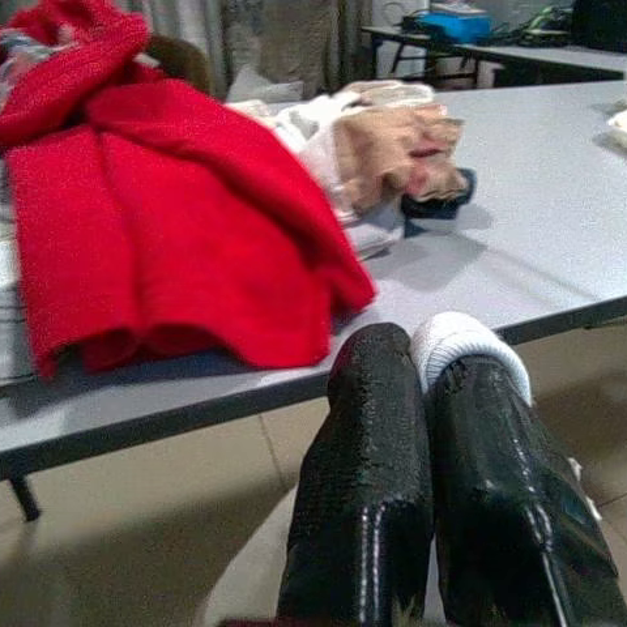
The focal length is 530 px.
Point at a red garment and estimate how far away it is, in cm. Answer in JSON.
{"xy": [176, 234], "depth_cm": 26.9}
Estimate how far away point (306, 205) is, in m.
0.306
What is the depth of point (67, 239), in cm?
24.4
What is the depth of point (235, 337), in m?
0.244
